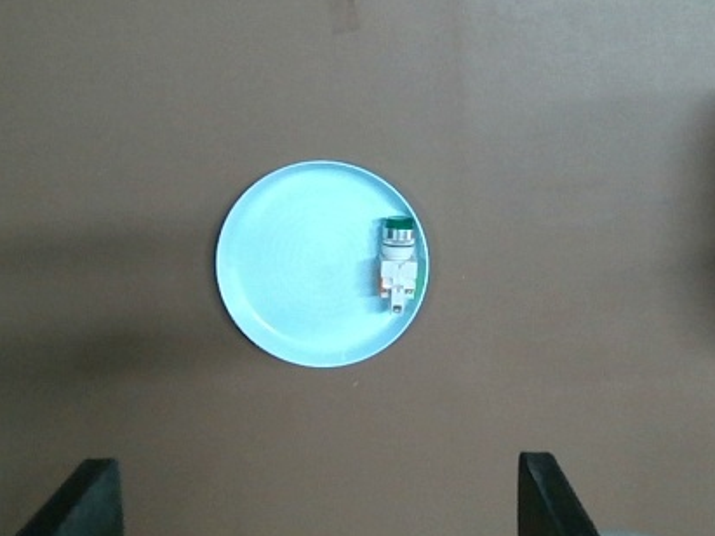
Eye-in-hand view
the blue plate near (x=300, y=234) L/R of the jaws ... Left
gripper advance to level with the blue plate ... 0.433 meters
